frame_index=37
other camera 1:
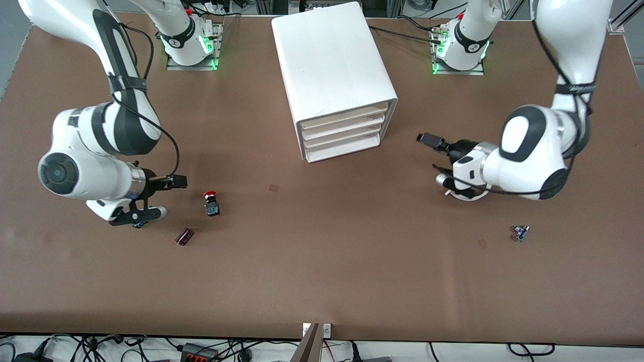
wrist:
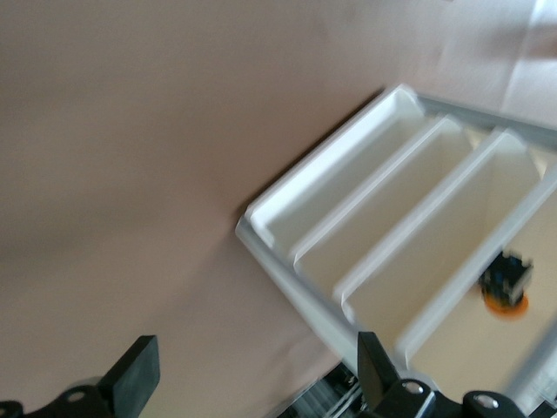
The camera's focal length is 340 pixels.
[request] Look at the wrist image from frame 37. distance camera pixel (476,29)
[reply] 49.3 cm
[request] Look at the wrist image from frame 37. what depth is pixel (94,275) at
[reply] 31.3 cm
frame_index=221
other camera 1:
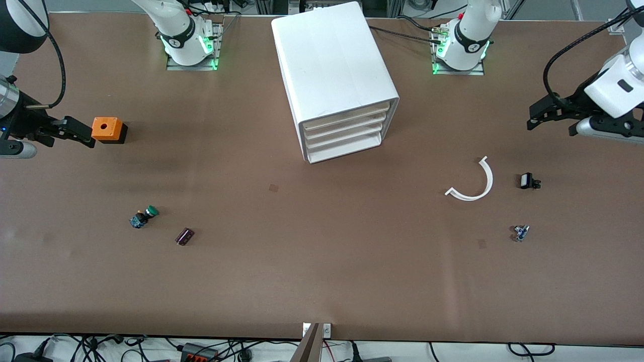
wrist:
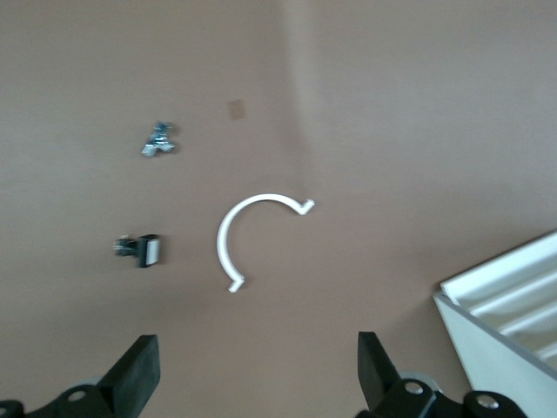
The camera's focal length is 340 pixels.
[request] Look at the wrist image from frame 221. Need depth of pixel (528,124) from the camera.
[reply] 57.2 cm
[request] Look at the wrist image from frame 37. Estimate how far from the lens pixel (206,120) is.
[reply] 30.9 cm
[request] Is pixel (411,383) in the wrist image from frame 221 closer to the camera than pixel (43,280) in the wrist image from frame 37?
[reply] Yes
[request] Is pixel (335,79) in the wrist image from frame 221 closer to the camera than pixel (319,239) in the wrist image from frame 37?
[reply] No
